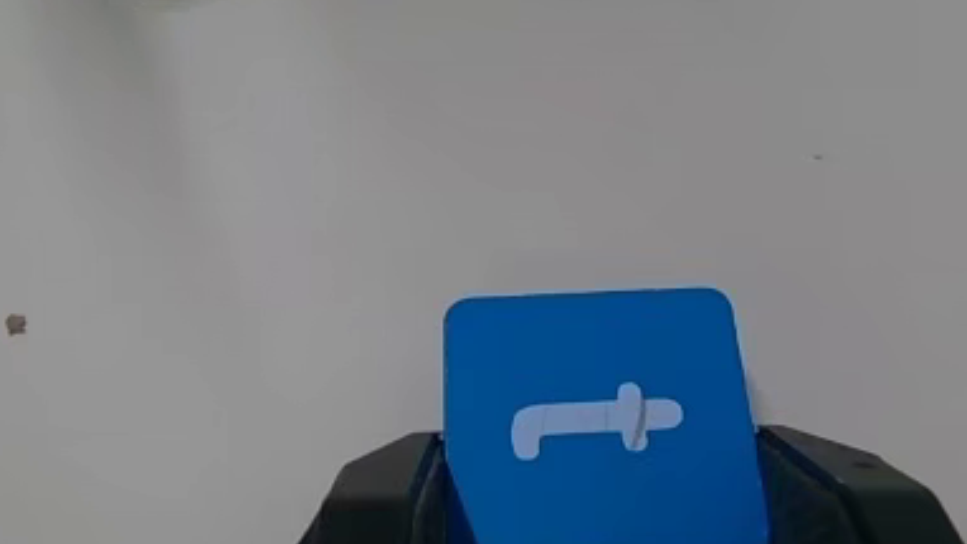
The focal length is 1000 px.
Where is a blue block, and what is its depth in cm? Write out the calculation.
Position in the image: (601, 431)
Edges: (447, 452), (755, 438)
Size in the image = sqrt((755 - 447)**2 + (452 - 438)**2) = 308 px
Real size ~ 3.1 cm
Distance = focal length * real size / size in the image = 1000 * 3.1 / 308 = 10.1 cm
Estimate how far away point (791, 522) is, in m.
0.09
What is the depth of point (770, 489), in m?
0.10
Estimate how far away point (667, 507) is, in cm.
9.6
